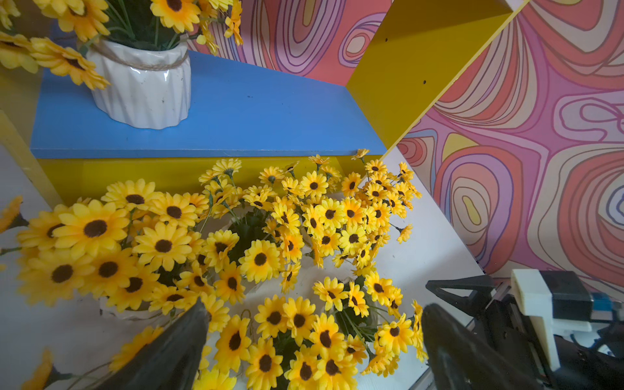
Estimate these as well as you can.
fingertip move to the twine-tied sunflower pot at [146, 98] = left by 0.16 m, up by 0.07 m and forward by 0.17 m
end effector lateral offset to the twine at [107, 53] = left by 0.17 m
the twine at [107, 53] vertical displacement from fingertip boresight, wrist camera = up by 0.10 m
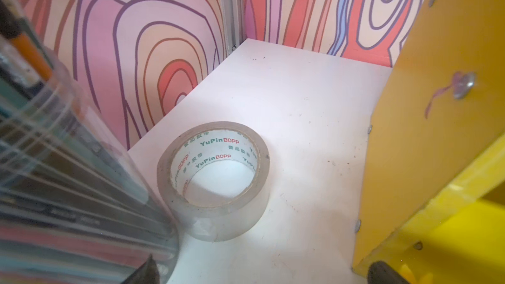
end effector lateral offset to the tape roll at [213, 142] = left by 0.05 m
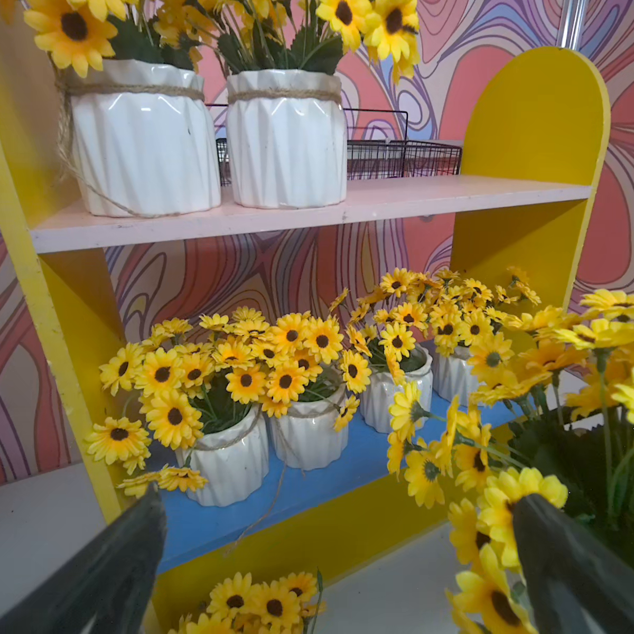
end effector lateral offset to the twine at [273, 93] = left by 0.04 m
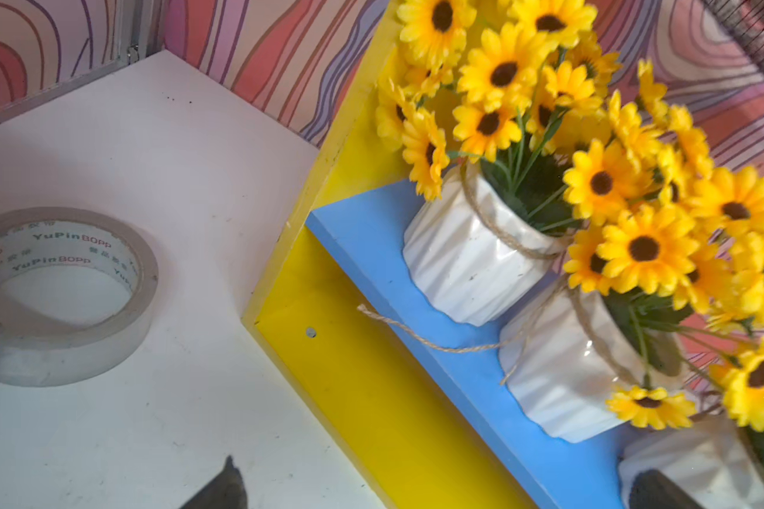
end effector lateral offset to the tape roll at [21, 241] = left by 0.26 m
